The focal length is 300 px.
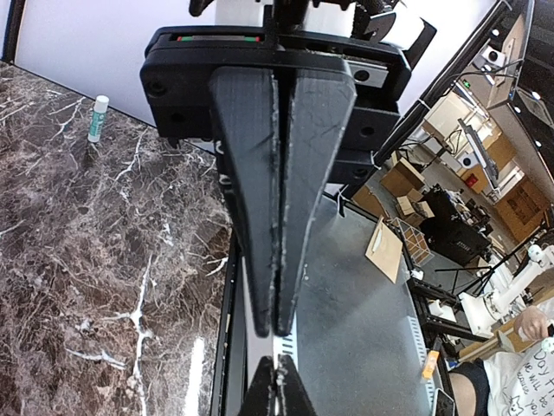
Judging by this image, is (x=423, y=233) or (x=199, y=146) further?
(x=423, y=233)

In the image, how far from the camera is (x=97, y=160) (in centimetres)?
45.6

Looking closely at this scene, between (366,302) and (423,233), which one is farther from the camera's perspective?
(423,233)

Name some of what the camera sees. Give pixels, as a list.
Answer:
- white shirt [530, 374]

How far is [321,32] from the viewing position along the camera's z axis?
10.3 cm

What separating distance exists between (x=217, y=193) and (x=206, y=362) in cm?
32.7

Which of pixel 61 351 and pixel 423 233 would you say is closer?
pixel 61 351

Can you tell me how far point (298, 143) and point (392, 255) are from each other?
2.567ft

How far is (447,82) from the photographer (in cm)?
57.1

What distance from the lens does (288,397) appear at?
0.217 ft

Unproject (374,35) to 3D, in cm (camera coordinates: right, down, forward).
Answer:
(7.4, -12.3, 17.8)

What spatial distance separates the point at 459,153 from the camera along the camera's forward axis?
2.259 feet

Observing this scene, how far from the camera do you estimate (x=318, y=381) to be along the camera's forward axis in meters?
0.392

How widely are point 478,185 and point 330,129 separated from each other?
591.4 cm

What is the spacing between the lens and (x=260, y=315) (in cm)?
7.6

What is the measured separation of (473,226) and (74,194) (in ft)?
12.152

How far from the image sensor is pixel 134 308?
333 millimetres

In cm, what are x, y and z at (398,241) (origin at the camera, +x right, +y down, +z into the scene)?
(39.6, 9.8, 85.3)
